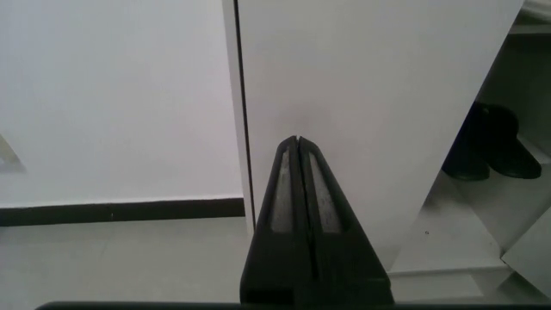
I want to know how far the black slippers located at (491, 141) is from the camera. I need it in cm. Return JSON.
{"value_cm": 44.3}
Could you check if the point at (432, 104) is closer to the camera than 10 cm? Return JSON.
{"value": false}
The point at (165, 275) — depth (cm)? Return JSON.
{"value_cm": 64.4}
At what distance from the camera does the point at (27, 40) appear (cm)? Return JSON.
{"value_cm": 46.4}
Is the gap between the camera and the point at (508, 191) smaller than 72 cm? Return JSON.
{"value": true}
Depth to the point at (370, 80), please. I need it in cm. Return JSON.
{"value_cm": 25.5}
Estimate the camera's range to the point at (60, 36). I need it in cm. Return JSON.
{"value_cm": 46.2}
